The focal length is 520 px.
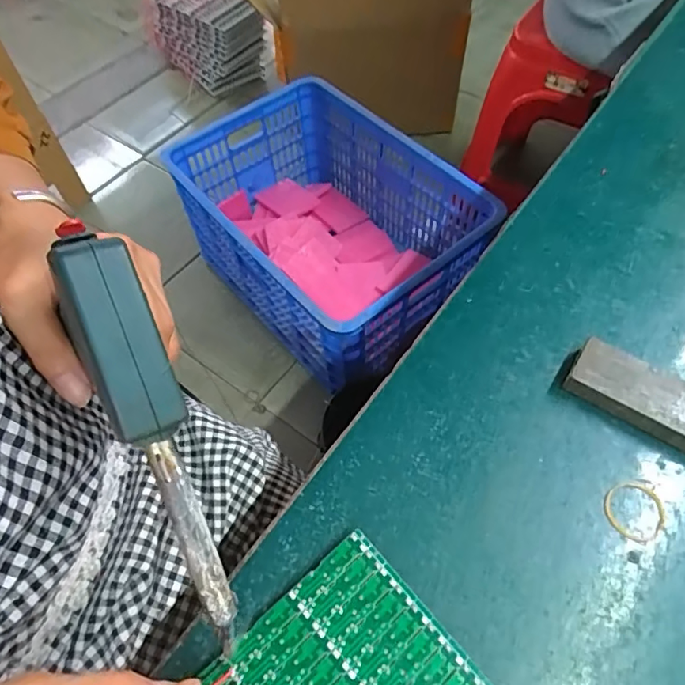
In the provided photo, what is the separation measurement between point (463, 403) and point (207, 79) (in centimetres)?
149.3

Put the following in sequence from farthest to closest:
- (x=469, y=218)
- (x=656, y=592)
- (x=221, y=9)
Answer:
(x=221, y=9) → (x=469, y=218) → (x=656, y=592)

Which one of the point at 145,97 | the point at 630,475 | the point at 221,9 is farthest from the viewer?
the point at 145,97

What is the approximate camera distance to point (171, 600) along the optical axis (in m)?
0.35

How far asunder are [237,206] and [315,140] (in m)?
0.24

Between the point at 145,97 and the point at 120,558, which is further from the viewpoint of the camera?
the point at 145,97

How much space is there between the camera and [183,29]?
1.43m

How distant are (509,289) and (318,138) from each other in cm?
95.8

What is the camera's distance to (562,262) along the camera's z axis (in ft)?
1.21

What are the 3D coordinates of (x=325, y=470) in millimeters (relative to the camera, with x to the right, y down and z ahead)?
(-10, 73, 300)

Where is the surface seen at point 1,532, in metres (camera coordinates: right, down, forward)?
(-0.141, 0.079, 0.216)

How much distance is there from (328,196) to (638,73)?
2.682 ft

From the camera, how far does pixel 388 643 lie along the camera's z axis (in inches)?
9.53

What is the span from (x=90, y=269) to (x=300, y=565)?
0.585 feet

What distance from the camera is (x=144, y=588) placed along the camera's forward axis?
1.105 ft

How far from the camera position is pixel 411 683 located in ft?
0.77

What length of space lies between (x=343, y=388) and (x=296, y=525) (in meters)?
0.62

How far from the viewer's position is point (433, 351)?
33.7cm

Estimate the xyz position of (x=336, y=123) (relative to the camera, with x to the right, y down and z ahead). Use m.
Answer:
(-0.013, -0.471, 1.126)

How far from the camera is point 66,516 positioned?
27.5 centimetres

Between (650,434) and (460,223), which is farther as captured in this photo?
(460,223)

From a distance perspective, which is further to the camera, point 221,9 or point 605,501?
point 221,9

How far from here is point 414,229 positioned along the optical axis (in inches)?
45.65
